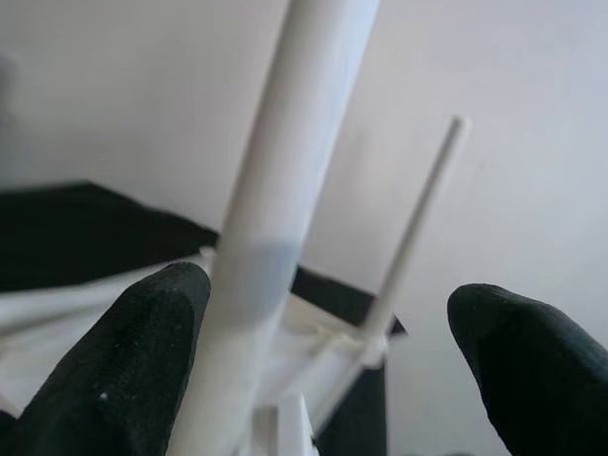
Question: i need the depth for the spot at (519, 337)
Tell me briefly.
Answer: Measured from the camera, the spot at (519, 337) is 0.076 meters away.

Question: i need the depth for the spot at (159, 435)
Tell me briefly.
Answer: Measured from the camera, the spot at (159, 435) is 0.070 meters away.

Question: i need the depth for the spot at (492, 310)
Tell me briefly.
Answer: Measured from the camera, the spot at (492, 310) is 0.084 meters away.

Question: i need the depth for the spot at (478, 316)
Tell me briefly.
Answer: Measured from the camera, the spot at (478, 316) is 0.088 meters away.

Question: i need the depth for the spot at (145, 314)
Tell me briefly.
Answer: Measured from the camera, the spot at (145, 314) is 0.071 meters away.

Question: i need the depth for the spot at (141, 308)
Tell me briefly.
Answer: Measured from the camera, the spot at (141, 308) is 0.072 meters away.

